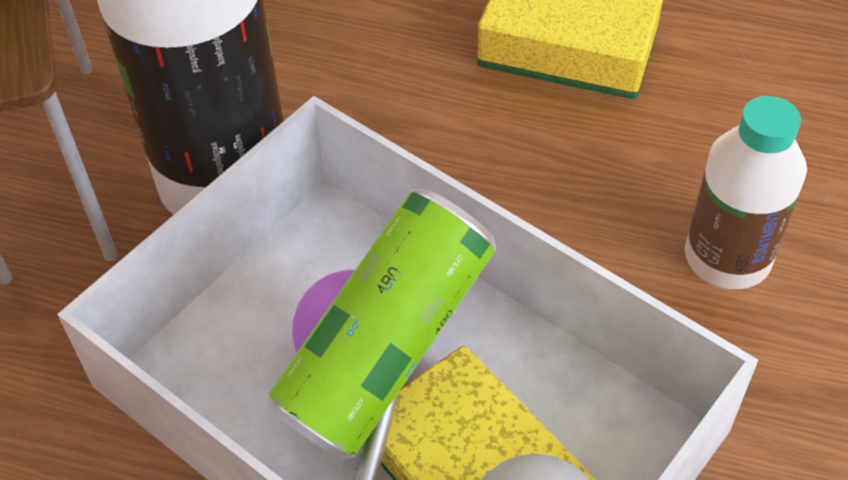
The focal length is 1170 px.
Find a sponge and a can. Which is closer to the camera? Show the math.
Sponge: pixel (571, 41), depth ≈ 77.7 cm
Can: pixel (382, 323), depth ≈ 56.2 cm
Compare the depths: 56.2 < 77.7
Closer: can
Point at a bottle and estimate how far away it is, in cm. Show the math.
Position in the image: (747, 196)
Opposite edges: (703, 176), (793, 207)
Apparent size = √((793 - 703)² + (207 - 176)²) = 95 px
Physical size ≈ 5.2 cm
Distance from the camera = focal length × physical size / apparent size = 1170 × 5.2 / 95 = 64.0 cm
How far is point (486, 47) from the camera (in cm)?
80.1
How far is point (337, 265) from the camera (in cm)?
71.4
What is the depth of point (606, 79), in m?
0.789
